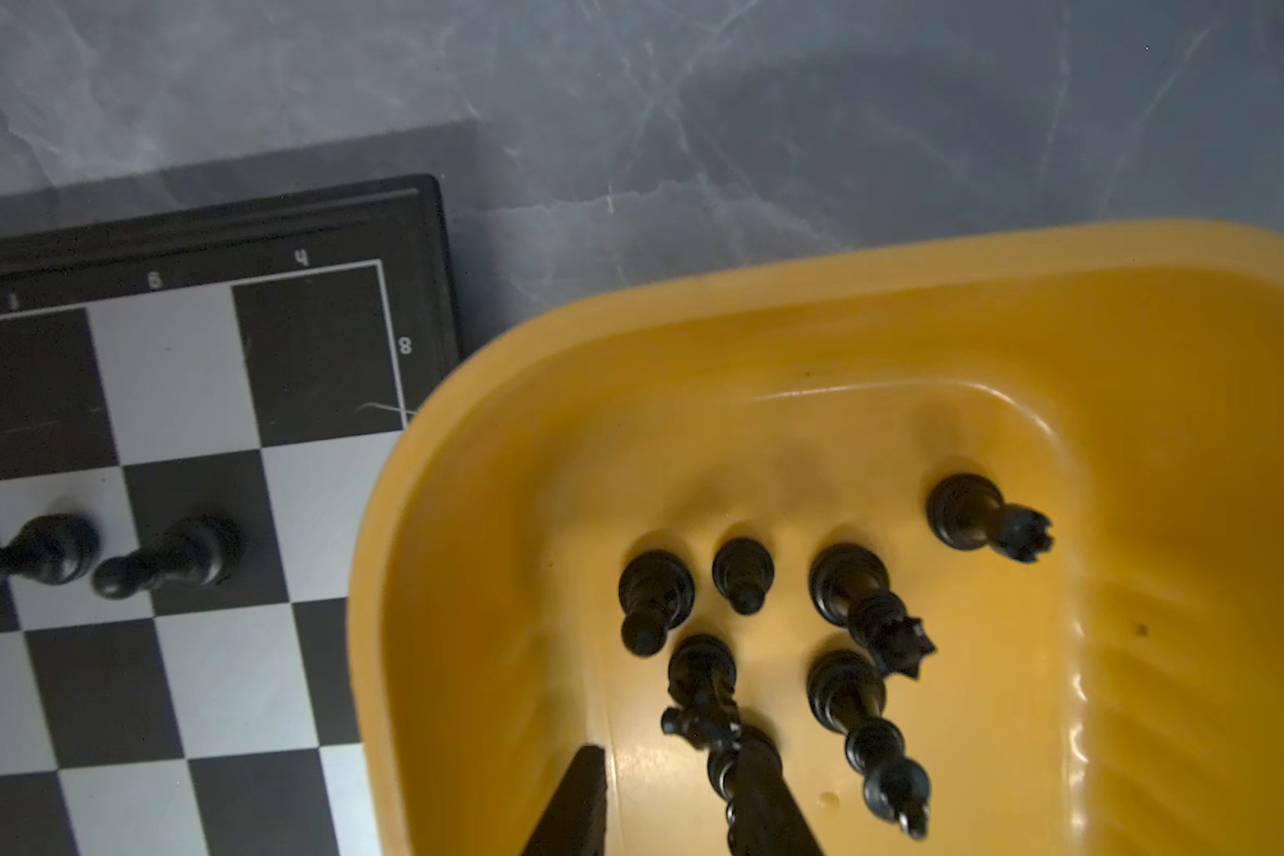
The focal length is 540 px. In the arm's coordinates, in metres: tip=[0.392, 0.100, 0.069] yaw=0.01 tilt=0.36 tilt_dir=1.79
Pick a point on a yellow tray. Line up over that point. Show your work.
Yellow tray: pixel (1167, 349)
Where the gripper would land: (677, 662)
Error right in the image ≈ 0.086 m
Error up in the image ≈ 0.069 m
Image right, in the arm's axes = (cos(yaw), sin(yaw)) = (cos(0.01), sin(0.01)) = (1.000, 0.010)
Image up, in the arm's axes = (-sin(yaw), cos(yaw)) = (-0.010, 1.000)
Move = error right · image right + error up · image up = 0.086 · (1.000, 0.010) + 0.069 · (-0.010, 1.000) = (0.085, 0.070) m
Target = tip + move = (0.392, 0.100) + (0.085, 0.070) = (0.477, 0.170) m
Distance to move = √(0.085² + 0.070²) = 0.110 m
Already lined up (within 0.02 m)? 0.110 ≥ 0.02, so no
